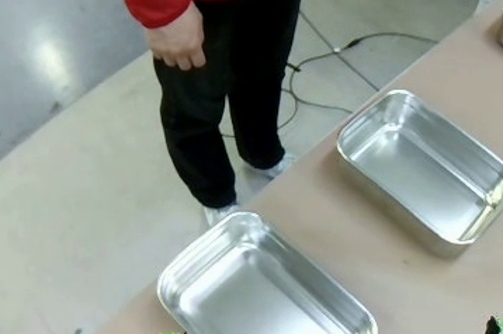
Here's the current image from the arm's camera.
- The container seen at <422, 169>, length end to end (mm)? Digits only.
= 190
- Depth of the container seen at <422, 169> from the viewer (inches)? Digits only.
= 23.2
